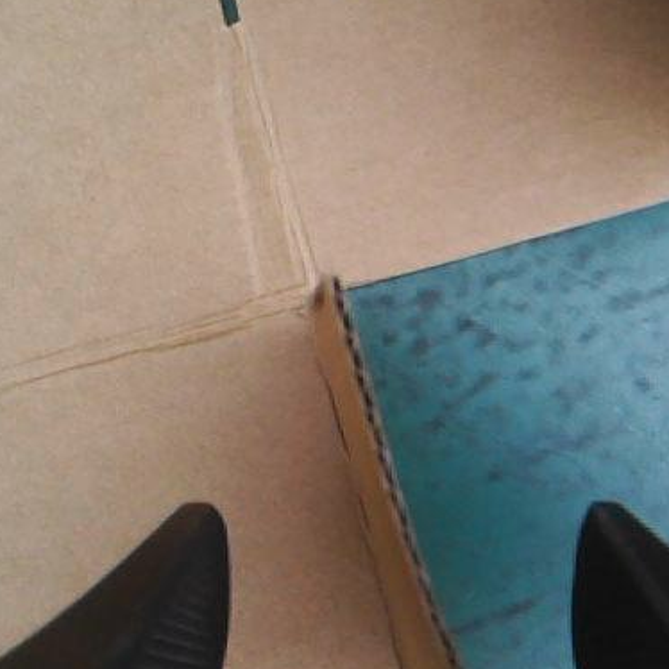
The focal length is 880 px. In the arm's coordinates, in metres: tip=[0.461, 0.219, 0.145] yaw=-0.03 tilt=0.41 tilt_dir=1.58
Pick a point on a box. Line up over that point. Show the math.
Box: at (92, 192)
Spot straight below the gripper: (396, 505)
Error right in the picture ≈ -0.066 m
Error up in the picture ≈ 0.064 m
Picture right, in the arm's axes = (cos(yaw), sin(yaw)) = (cos(-0.03), sin(-0.03)) = (1.000, -0.030)
Picture up, in the arm's axes = (-sin(yaw), cos(yaw)) = (0.030, 1.000)
Move = error right × picture right + error up × picture up = -0.066 × (1.000, -0.030) + 0.064 × (0.030, 1.000) = (-0.064, 0.066) m
New position = tip + move = (0.461, 0.219) + (-0.064, 0.066) = (0.397, 0.285) m
Distance to move = √((-0.064)² + 0.066²) = 0.092 m
Already lined up (within 0.02 m)? 0.092 ≥ 0.02, so no
